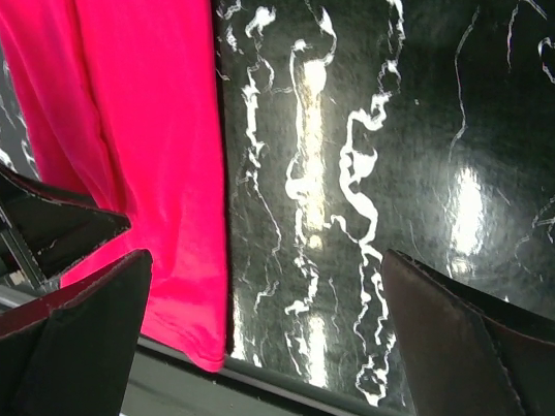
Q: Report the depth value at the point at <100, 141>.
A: Approximately 33.5 cm.
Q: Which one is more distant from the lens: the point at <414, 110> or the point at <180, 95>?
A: The point at <180, 95>.
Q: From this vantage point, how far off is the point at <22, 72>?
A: Approximately 34.6 cm.
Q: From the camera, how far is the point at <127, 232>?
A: Approximately 37.0 cm.
